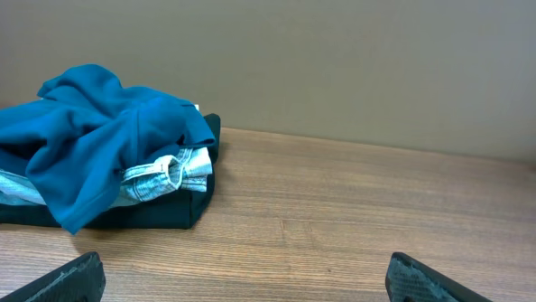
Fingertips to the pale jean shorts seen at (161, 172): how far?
22.7 centimeters
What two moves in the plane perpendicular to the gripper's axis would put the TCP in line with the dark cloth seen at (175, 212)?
8.3 centimeters to the left, 12.7 centimeters down
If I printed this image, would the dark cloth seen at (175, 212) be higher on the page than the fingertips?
yes
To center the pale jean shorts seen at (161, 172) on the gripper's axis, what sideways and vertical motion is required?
8.8 centimeters to the left, 6.9 centimeters down
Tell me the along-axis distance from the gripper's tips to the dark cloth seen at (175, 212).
20.8 centimeters
